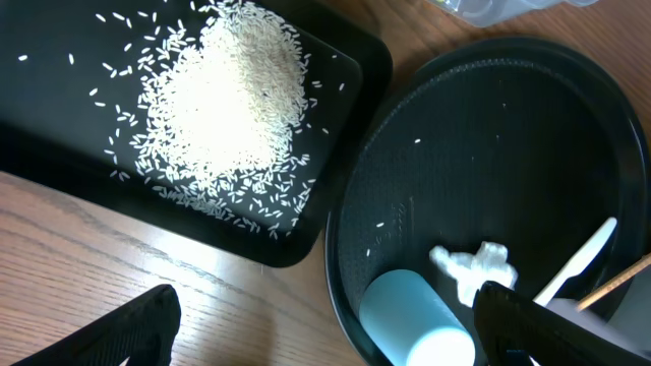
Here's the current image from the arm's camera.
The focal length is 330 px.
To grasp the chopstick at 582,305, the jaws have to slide right.
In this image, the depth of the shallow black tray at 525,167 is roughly 33 centimetres.
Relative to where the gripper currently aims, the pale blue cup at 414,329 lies 7 centimetres right and 14 centimetres down.
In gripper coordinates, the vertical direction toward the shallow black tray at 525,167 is down.
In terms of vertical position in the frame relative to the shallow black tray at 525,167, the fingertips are further down.
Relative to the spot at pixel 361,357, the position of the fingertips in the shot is higher.
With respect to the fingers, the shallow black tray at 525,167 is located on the right.
